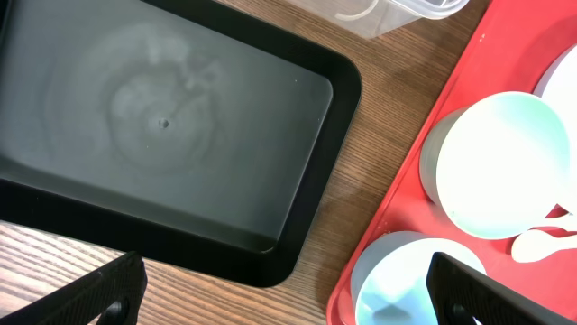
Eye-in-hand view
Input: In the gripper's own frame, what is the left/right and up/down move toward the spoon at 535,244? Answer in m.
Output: It's 0.251 metres right and 0.131 metres down in the gripper's frame.
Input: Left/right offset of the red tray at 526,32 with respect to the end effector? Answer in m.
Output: 0.217 metres right, roughly.
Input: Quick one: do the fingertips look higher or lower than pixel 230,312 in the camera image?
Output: In the camera image, the fingertips appear higher than pixel 230,312.
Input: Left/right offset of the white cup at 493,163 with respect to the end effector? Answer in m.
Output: 0.195 metres right, roughly.
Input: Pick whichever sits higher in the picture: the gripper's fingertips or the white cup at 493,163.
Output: In the picture, the white cup at 493,163 appears higher than the gripper's fingertips.
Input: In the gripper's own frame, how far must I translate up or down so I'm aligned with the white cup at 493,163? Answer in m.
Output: Move the gripper 0.050 metres down.
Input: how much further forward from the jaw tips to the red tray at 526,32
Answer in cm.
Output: That'd be 22.1 centimetres.
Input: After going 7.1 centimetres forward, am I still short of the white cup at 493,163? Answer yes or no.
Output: Yes.
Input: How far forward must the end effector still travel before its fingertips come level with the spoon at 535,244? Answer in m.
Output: About 0.158 metres, forward only.
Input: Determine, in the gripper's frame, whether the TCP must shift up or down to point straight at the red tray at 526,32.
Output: You'd move up.
